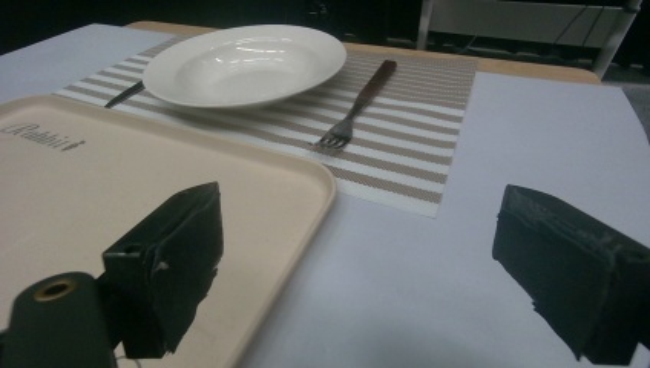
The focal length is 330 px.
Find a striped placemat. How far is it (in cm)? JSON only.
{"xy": [391, 166], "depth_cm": 26.5}
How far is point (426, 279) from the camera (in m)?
0.190
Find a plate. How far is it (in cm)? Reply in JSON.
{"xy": [239, 66], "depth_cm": 40.4}
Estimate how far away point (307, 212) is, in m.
0.229
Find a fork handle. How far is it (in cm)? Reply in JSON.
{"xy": [376, 83], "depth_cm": 35.5}
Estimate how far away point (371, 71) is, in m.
0.399
